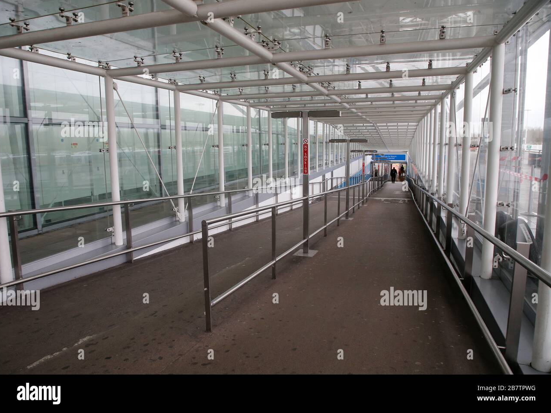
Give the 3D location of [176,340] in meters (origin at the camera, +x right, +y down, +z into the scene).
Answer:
(-0.76, 1.02, 2.94)

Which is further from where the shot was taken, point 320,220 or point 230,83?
point 320,220

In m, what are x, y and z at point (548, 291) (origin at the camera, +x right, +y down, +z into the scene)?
(1.52, 0.48, 2.14)

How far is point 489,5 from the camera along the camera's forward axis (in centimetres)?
336

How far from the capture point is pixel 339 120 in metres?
14.8

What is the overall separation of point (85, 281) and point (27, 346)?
157 centimetres

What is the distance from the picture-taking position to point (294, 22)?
12.8 ft

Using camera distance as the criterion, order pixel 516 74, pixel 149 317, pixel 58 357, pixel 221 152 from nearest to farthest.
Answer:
1. pixel 58 357
2. pixel 149 317
3. pixel 516 74
4. pixel 221 152

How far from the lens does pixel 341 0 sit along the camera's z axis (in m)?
2.70

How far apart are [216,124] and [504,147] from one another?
742 centimetres

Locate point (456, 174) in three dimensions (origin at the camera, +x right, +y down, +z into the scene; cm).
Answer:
(417, -73, 888)

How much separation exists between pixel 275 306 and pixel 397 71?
367cm

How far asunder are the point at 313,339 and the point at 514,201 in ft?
8.63

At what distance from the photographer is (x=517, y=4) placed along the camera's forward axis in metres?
3.27

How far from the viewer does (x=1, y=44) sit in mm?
3660

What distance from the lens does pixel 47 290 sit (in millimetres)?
4109

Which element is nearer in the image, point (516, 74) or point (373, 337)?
point (373, 337)

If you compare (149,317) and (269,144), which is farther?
(269,144)

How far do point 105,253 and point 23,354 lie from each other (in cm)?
230

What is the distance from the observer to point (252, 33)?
4.19 metres

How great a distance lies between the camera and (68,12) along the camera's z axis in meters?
3.65

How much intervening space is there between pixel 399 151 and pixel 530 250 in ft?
124

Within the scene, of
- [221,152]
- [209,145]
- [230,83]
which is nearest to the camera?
[230,83]
